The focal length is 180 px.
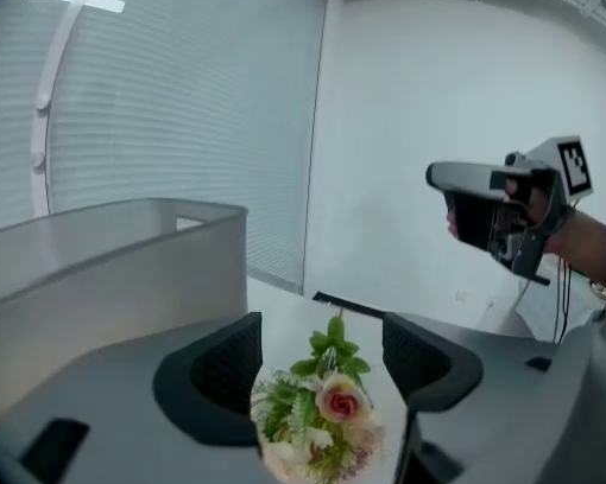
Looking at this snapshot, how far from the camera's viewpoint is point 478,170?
0.11 m

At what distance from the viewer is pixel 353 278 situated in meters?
1.19

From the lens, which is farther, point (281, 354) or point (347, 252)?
point (347, 252)

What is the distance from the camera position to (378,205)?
3.322 ft

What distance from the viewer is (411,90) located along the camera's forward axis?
2.459ft

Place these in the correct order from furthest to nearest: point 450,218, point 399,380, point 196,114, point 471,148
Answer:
point 471,148
point 196,114
point 450,218
point 399,380

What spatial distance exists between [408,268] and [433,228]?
303 millimetres

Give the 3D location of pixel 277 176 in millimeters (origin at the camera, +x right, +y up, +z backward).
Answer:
(-121, 302, -794)

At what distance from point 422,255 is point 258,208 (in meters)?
0.99

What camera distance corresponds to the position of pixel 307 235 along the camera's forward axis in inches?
43.55

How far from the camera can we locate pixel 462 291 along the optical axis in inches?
35.96

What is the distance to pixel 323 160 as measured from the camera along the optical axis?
104.7 cm

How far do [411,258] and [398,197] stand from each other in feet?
1.29

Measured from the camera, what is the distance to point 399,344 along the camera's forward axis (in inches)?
2.63

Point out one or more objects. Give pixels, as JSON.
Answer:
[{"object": "flowers", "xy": [321, 411]}]

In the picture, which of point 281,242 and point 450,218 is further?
point 281,242

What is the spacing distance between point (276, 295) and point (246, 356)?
56.8 cm

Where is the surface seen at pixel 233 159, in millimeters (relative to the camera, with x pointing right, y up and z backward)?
(-246, 282, -573)
